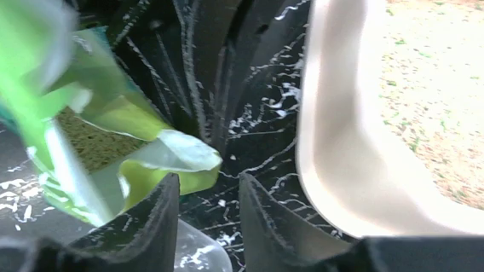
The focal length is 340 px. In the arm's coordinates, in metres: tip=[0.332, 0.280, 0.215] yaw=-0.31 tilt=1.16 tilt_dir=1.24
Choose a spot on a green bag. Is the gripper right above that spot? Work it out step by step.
Green bag: pixel (32, 72)
Going straight down, the gripper lands at: (201, 214)
Error right in the image ≈ -0.070 m
Error up in the image ≈ 0.039 m
Image right, in the arm's axes = (cos(yaw), sin(yaw)) = (cos(-0.31), sin(-0.31)) = (0.952, -0.305)
Image up, in the arm's axes = (-sin(yaw), cos(yaw)) = (0.305, 0.952)
Move = error right × image right + error up × image up = -0.070 × (0.952, -0.305) + 0.039 × (0.305, 0.952) = (-0.055, 0.058) m
New position = tip + move = (0.332, 0.280) + (-0.055, 0.058) = (0.277, 0.338) m
Length of the move = √((-0.055)² + 0.058²) = 0.080 m
Lined up (within 0.02 m)? 0.080 ≥ 0.02, so no
